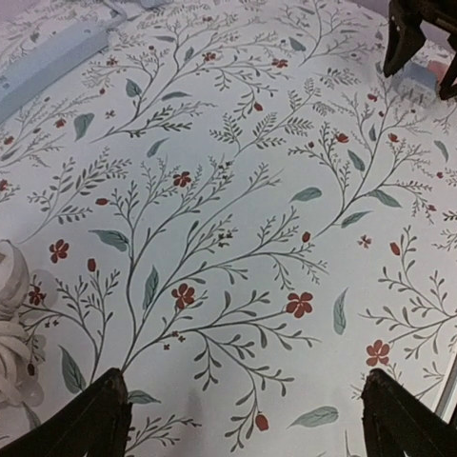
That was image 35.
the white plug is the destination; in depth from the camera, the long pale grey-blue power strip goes closer
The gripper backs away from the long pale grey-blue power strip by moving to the right.
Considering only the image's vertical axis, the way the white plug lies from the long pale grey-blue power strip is down.
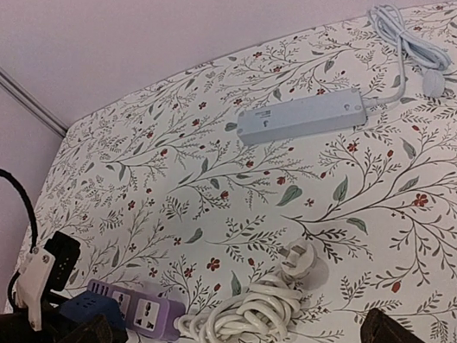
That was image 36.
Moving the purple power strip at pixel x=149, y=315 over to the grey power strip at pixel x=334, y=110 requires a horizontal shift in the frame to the right.
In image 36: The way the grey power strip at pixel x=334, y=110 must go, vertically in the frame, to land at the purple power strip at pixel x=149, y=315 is down.
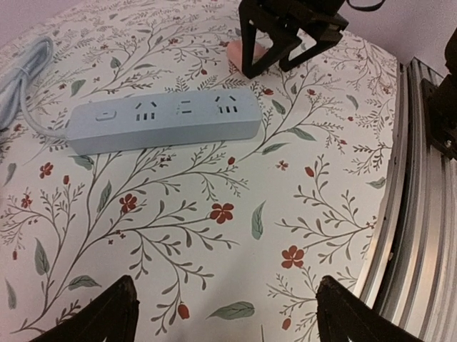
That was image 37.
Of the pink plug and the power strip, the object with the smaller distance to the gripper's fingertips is the power strip.
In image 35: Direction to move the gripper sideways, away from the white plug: right.
